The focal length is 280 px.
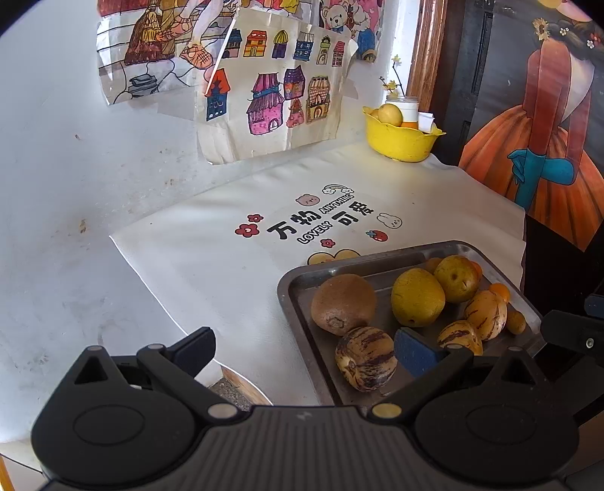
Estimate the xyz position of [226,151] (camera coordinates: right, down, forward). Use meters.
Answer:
(-0.123, -0.174, 0.404)

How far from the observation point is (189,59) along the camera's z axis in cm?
28.3

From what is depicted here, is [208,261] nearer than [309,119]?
Yes

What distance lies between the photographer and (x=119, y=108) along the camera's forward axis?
9.97 inches

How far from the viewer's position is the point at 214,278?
29.6 cm

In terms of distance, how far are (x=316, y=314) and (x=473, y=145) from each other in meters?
0.907

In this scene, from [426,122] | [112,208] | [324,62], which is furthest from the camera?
[426,122]

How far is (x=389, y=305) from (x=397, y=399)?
9.22 inches

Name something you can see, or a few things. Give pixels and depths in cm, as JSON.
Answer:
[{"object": "yellow bowl", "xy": [399, 141], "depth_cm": 57.8}, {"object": "white printed cloth", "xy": [226, 241], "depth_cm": 34.4}, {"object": "brown kiwi", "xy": [343, 304], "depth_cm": 23.3}, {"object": "metal tray", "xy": [295, 286], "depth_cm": 28.6}]

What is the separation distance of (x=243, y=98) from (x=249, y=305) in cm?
32.8

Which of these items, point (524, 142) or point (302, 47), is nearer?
point (302, 47)

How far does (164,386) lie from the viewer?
71 millimetres

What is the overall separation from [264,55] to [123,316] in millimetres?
499

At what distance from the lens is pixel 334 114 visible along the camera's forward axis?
577 millimetres

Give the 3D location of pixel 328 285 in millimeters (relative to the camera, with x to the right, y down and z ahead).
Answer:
(21, 21, 248)

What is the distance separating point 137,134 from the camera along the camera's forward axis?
294 mm

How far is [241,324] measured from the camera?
0.256 meters

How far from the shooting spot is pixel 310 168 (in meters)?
0.540
